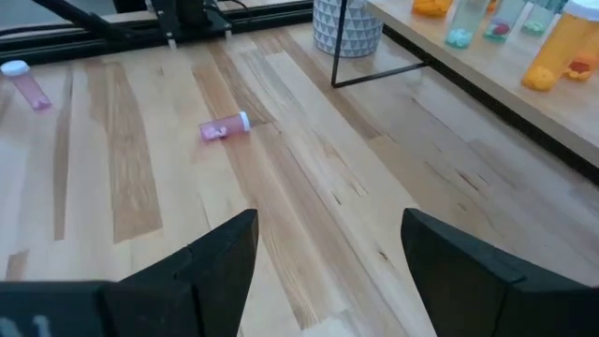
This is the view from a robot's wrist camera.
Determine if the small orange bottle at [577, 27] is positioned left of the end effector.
No
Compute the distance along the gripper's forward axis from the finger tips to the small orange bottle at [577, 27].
The axial distance from the jaws to the small orange bottle at [577, 27] is 5 inches.
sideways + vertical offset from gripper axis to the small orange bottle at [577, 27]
Aligning the claw with the small orange bottle at [577, 27] in the gripper's frame takes 7 inches right and 3 inches up.
